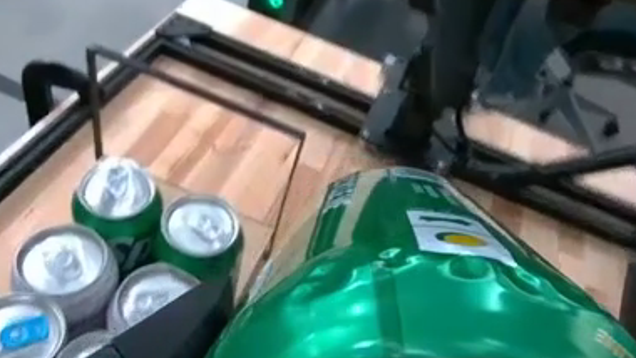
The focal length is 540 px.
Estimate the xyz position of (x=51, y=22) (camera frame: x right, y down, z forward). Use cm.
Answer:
(-103.6, -60.5, 212.8)

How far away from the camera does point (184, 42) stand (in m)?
0.773

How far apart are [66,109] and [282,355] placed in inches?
25.53

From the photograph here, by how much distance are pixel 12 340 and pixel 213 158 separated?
39.2 centimetres

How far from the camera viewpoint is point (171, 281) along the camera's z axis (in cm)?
34.9

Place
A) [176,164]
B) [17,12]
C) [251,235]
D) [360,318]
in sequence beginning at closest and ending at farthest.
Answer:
[360,318], [251,235], [176,164], [17,12]

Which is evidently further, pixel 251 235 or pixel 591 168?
pixel 591 168

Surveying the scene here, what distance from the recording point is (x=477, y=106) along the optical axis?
850 millimetres

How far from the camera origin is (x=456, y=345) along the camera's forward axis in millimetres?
65

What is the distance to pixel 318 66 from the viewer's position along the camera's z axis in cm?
82.7

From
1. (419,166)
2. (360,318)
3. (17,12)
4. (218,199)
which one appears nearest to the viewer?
(360,318)

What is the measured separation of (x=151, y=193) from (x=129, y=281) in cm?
7.4

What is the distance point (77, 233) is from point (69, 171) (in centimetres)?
26.7

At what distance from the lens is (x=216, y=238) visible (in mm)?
377

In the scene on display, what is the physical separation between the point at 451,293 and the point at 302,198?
0.578 meters

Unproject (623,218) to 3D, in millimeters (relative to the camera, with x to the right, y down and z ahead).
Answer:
(420, 54, 739)

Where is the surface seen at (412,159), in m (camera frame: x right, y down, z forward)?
(0.125, -0.025, 0.723)

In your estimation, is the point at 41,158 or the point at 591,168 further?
the point at 591,168

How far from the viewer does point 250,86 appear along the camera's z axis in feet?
2.494

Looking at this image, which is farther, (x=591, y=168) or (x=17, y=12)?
(x=17, y=12)

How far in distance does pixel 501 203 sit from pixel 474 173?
0.178 ft

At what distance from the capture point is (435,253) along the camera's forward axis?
84 millimetres

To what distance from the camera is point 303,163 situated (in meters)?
0.692
